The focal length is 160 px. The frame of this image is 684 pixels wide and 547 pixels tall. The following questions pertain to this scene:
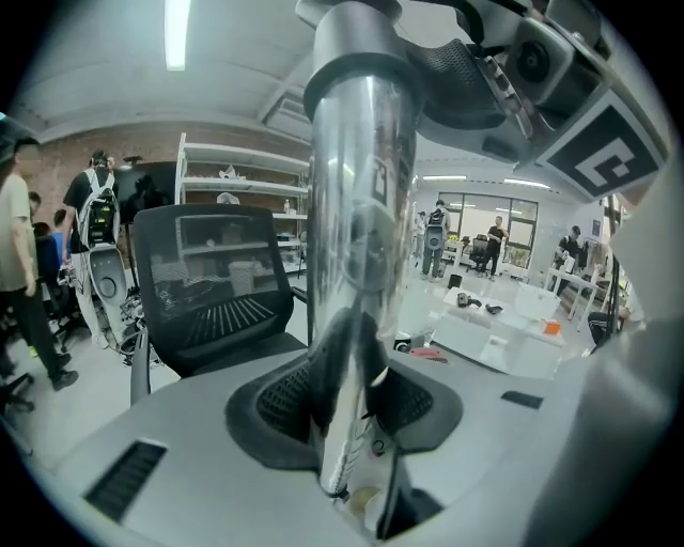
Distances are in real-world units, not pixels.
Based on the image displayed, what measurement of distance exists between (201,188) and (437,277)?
16.448 ft

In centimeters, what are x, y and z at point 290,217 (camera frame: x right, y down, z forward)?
(-82.2, -86.0, 245.8)

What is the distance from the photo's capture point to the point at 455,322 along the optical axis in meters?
1.203

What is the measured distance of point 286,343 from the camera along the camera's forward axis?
61.9 cm

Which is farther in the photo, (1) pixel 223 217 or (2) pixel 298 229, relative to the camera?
(2) pixel 298 229

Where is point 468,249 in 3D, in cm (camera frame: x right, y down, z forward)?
(469.0, -80.3, 508.8)

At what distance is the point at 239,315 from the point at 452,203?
23.451ft

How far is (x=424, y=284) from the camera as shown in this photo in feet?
10.178

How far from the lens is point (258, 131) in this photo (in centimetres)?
216.4

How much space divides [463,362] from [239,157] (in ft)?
11.803

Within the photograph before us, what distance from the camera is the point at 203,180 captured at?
1452 millimetres

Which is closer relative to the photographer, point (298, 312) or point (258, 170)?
point (298, 312)

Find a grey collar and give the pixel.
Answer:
[352, 48]

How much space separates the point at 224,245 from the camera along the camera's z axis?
19.21 inches

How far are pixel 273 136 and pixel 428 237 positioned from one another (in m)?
3.680

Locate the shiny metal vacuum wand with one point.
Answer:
(358, 213)

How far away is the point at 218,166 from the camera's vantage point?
6.300ft

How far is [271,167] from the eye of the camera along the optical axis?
2.441 m

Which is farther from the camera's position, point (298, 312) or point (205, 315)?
point (298, 312)
